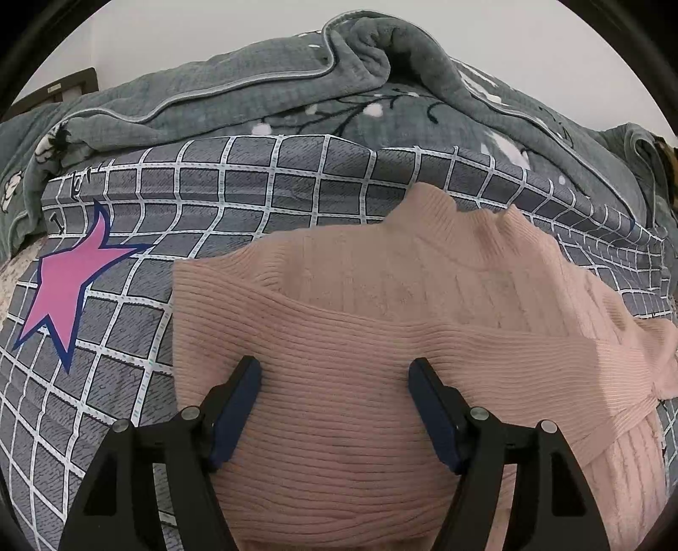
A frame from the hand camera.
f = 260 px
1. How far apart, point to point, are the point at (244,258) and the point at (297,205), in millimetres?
around 93 millimetres
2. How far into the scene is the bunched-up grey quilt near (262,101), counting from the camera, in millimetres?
around 197 millimetres
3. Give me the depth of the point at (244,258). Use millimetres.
around 148 millimetres
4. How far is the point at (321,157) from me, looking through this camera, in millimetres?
around 198 millimetres
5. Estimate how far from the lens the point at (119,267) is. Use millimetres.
around 147 millimetres
